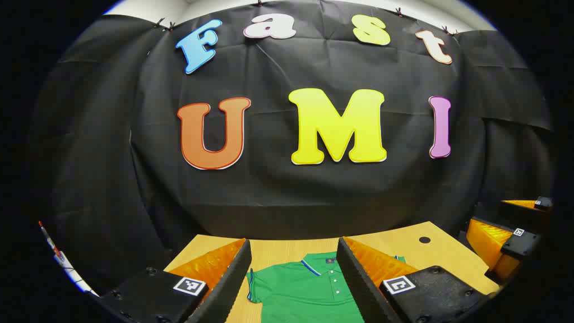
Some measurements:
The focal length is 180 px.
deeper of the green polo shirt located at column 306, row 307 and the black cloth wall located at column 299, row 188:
the black cloth wall
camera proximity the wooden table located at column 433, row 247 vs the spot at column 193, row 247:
the wooden table located at column 433, row 247
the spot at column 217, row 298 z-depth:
6 centimeters
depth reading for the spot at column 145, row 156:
57 centimeters
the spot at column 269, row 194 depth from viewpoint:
63 centimeters
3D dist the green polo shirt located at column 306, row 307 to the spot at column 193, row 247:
51 centimeters
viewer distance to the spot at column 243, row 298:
33 centimeters
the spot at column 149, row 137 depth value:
57 centimeters
